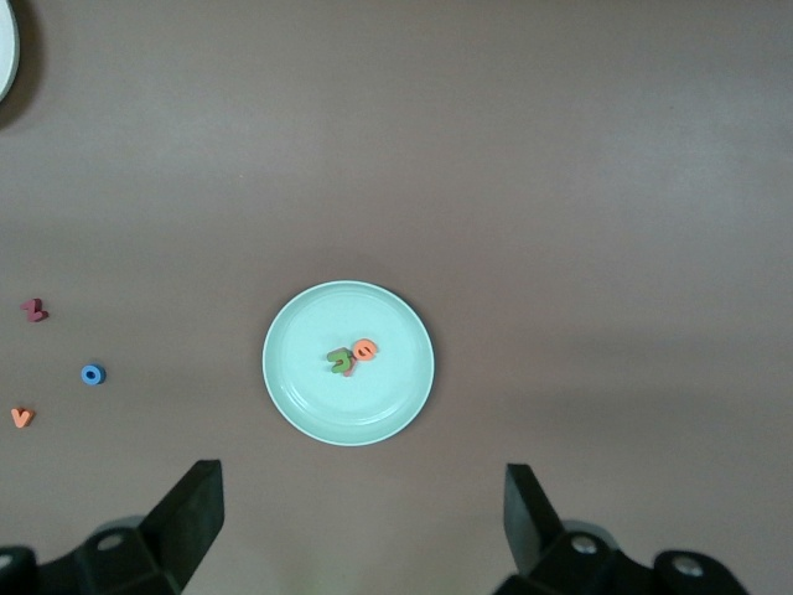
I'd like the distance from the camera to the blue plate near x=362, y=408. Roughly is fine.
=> Somewhere near 59 centimetres.
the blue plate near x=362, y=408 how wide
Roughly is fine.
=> It measures about 20 centimetres.
